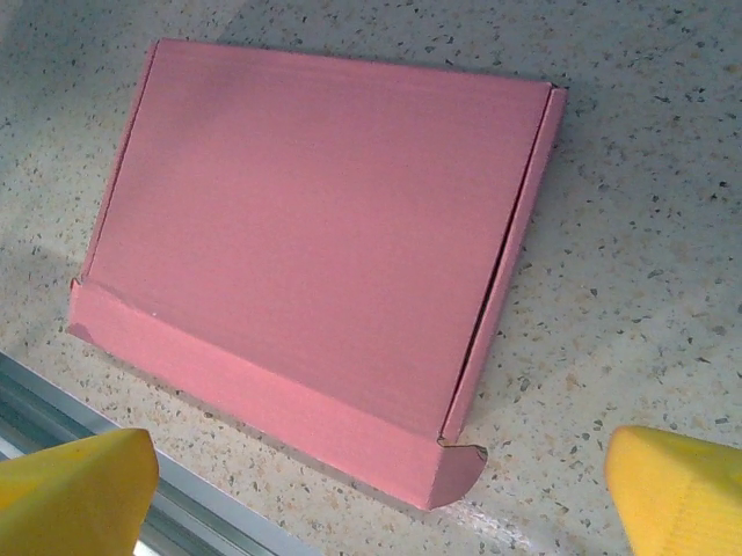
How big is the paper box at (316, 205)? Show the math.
Real size ≈ 15.4 cm
Endpoints: (266, 432), (348, 61)
Size in pixels = √((348 - 266)² + (432 - 61)²) = 380 px
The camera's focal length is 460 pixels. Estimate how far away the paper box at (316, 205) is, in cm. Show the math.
Distance = focal length · real size / size in pixels = 460 · 15.4 / 380 = 18.6 cm
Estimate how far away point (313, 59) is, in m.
0.19
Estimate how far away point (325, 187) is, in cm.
18.1
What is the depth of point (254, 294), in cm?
18.9
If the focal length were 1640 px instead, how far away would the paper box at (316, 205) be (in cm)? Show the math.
Distance = focal length · real size / size in pixels = 1640 · 15.4 / 380 = 66.5 cm
